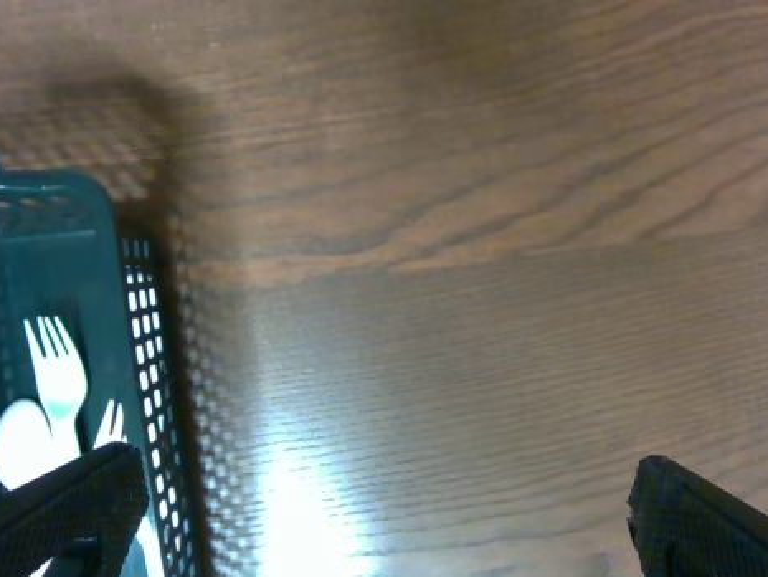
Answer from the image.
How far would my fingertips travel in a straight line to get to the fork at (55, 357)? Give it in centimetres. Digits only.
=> 25.8
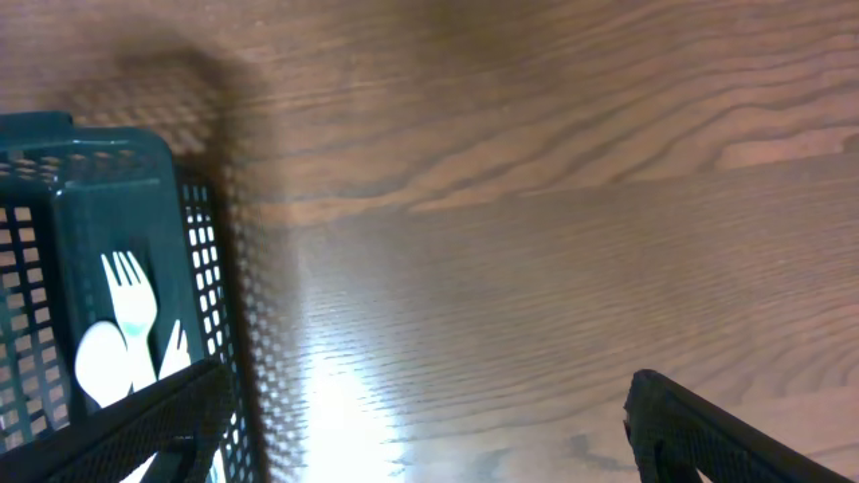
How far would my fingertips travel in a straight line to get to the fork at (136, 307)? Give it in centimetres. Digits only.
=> 26.0
